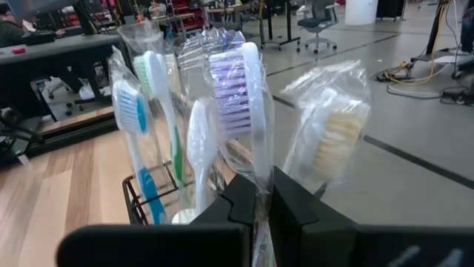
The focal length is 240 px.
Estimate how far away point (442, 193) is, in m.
1.313
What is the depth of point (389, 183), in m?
1.420
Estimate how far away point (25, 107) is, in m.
0.802
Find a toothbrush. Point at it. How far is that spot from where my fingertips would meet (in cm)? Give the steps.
Where the fingertips would meet: pixel (260, 175), depth ~ 10.9 cm
Toothbrush: pixel (201, 149), depth ~ 10.0 cm
Forward = object depth - fingertip depth = 10.0 - 10.9 = -0.9 cm
Right of the fingertips ~ -2.5 cm
Down from the fingertips ~ -1.2 cm
Straight-line distance = sqrt(forward**2 + right**2 + down**2) = sqrt((-0.9)**2 + (-2.5)**2 + (-1.2)**2) = 2.9 cm
